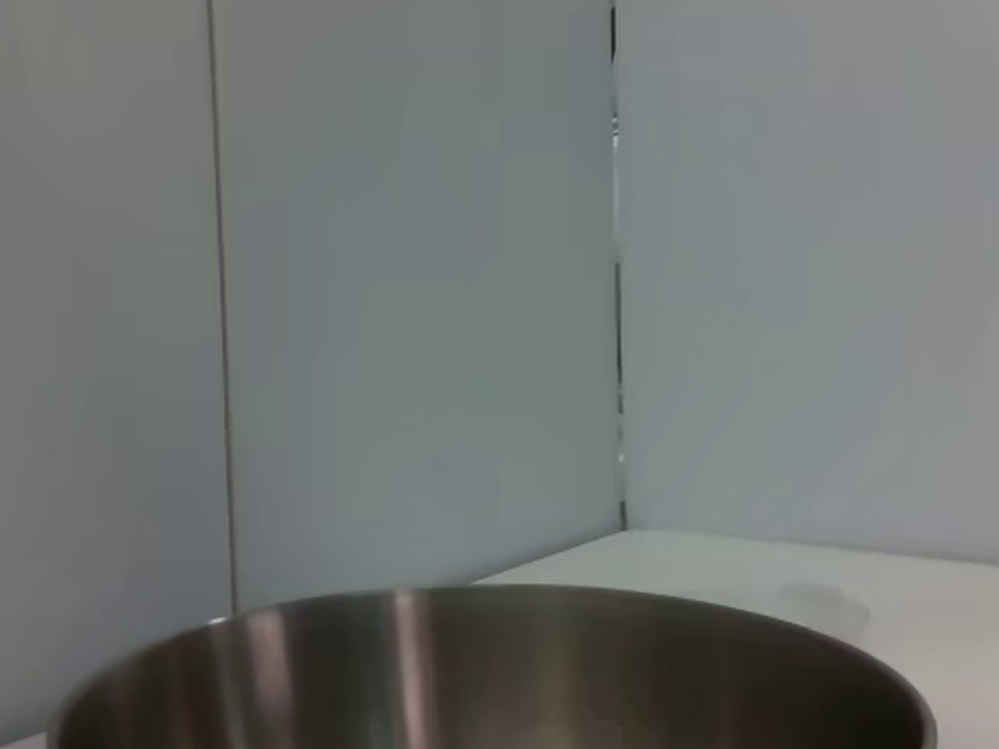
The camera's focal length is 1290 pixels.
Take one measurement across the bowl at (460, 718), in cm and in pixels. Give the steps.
Actual size ≈ 21.0 cm
Edge pixels: (56, 720), (932, 720)
Size in the image = 932 - 56 = 876 px
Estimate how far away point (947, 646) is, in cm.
62.8
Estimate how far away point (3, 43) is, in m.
0.560
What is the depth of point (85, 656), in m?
0.596
